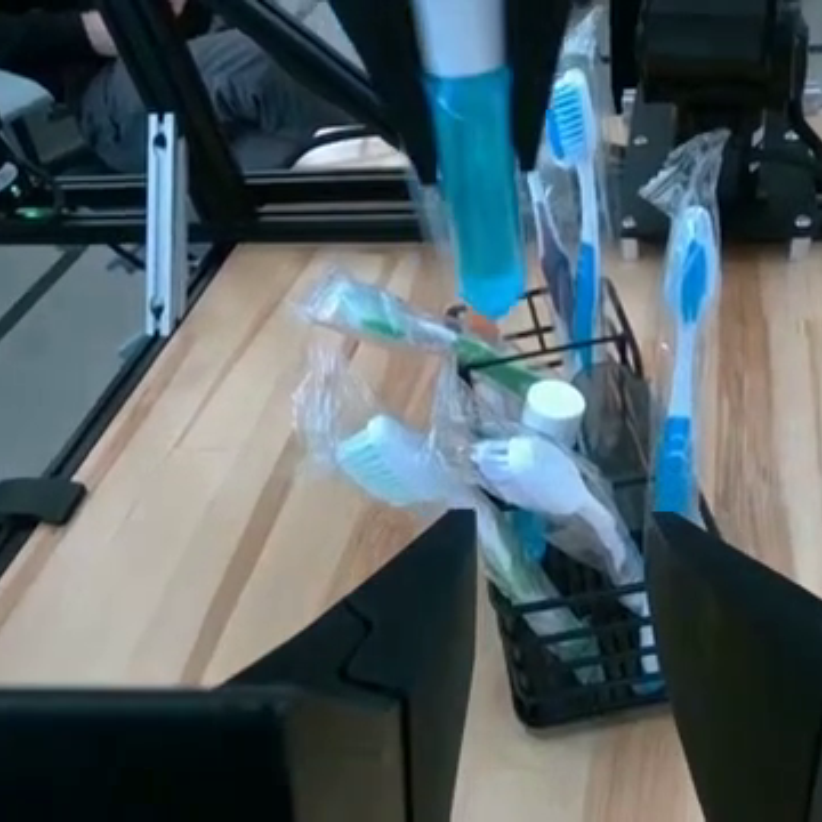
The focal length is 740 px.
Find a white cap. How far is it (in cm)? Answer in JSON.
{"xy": [553, 409], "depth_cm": 28.1}
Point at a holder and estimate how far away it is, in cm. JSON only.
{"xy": [553, 699], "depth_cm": 28.3}
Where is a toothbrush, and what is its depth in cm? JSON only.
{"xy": [569, 113], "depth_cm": 26.2}
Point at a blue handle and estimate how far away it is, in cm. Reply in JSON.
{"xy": [677, 444], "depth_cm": 23.2}
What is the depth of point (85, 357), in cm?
181.6
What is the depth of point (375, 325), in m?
0.24
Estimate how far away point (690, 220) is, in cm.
19.4
